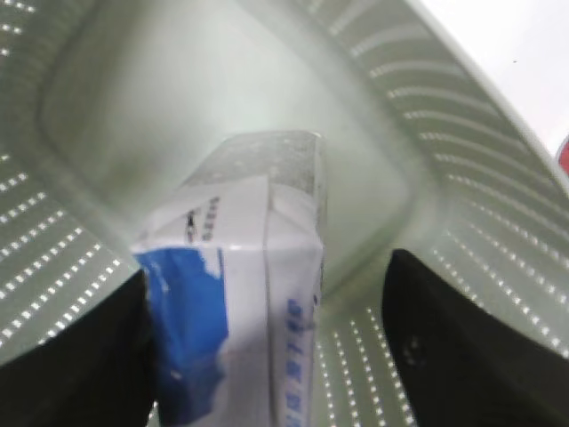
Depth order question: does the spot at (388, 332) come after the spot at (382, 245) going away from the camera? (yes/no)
no
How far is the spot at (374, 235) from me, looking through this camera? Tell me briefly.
About 25.2 centimetres.
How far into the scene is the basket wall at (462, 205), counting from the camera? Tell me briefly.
24.6 centimetres, roughly.
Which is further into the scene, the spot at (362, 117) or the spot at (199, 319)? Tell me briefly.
That's the spot at (362, 117).
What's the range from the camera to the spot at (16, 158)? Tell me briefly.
I'd say 21.6 centimetres.
